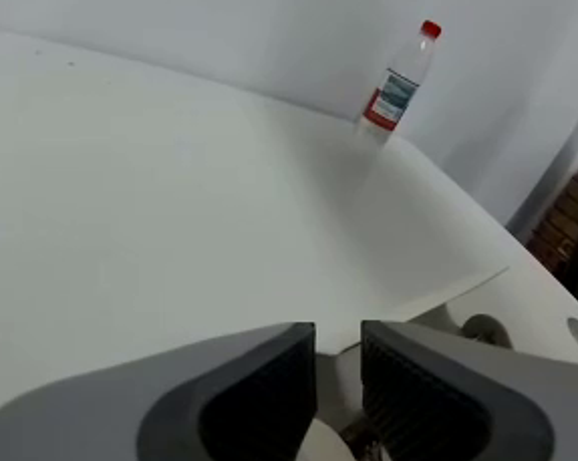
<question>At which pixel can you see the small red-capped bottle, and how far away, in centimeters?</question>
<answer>x=399, y=81, 42.4cm</answer>
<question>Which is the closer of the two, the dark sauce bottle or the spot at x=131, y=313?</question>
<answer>No dark sauce bottle visible</answer>
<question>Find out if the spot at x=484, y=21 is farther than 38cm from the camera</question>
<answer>Yes</answer>
